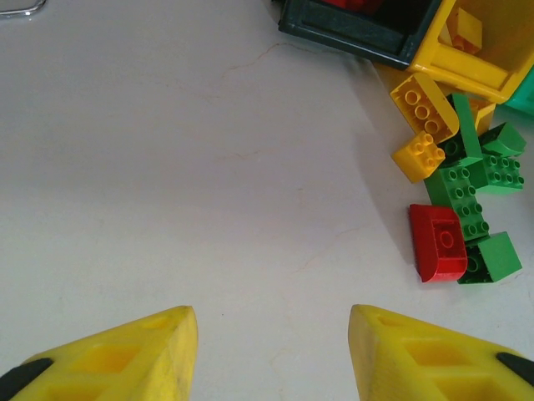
Horizontal centring check: should the loose legos located at <459, 192> move left or right, with the camera held still? Format: JSON
Answer:
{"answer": "left"}
Is the yellow bin located at <467, 73> left of the robot's gripper in this frame? Format: JSON
Answer:
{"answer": false}
In the photo, compared with the loose legos located at <459, 192>, is the yellow bin located at <467, 73> down or up? Format: JSON
Answer:
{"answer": "up"}
